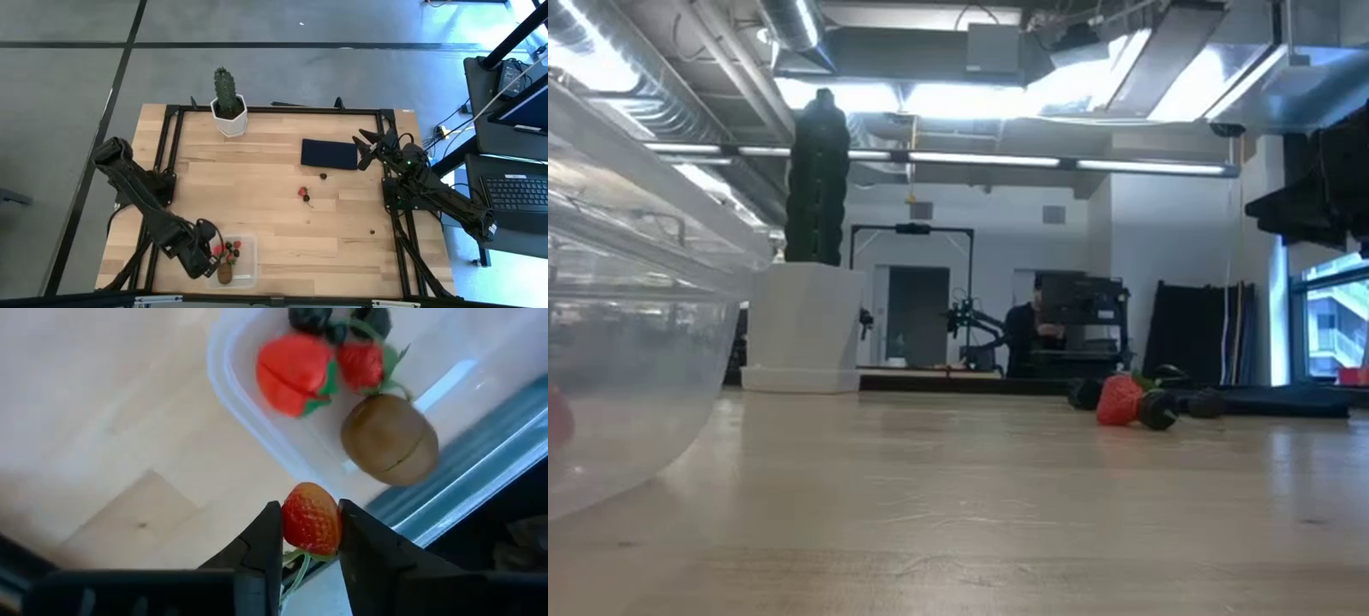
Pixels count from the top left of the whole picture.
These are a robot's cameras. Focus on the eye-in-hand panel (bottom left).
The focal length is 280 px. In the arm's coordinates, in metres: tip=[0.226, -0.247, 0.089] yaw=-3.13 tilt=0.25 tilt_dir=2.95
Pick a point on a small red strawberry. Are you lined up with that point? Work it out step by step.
Small red strawberry: at (310, 518)
Spot straight below the gripper: (257, 439)
Offset right in the picture ≈ -0.003 m
Offset up in the picture ≈ 0.009 m, ignoring height (the point only appears below the landing spot because of the viewpoint)
Picture right, in the arm's axes = (cos(yaw), sin(yaw)) = (cos(-3.13), sin(-3.13)) = (-1.000, -0.012)
Picture up, in the arm's axes = (-sin(yaw), cos(yaw)) = (0.012, -1.000)
Move = offset right × picture right + offset up × picture up = -0.003 × (-1.000, -0.012) + 0.009 × (0.012, -1.000) = (0.003, -0.009) m
Target = tip + move = (0.226, -0.247) + (0.003, -0.009) = (0.229, -0.256) m
Distance to move = √(0.003² + (-0.009)²) = 0.009 m
Lined up (within 0.02 m)? 0.009 < 0.02, so yes
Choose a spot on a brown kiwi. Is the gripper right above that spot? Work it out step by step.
Brown kiwi: at (389, 437)
Spot straight below the gripper: (257, 439)
Offset right in the picture ≈ 0.073 m
Offset up in the picture ≈ 0.009 m
Picture right, in the arm's axes = (cos(yaw), sin(yaw)) = (cos(-3.13), sin(-3.13)) = (-1.000, -0.012)
Picture up, in the arm's axes = (-sin(yaw), cos(yaw)) = (0.012, -1.000)
Move = offset right × picture right + offset up × picture up = 0.073 × (-1.000, -0.012) + 0.009 × (0.012, -1.000) = (-0.073, -0.010) m
Target = tip + move = (0.226, -0.247) + (-0.073, -0.010) = (0.153, -0.257) m
Distance to move = √((-0.073)² + (-0.010)²) = 0.074 m
Lined up (within 0.02 m)? 0.074 ≥ 0.02, so no
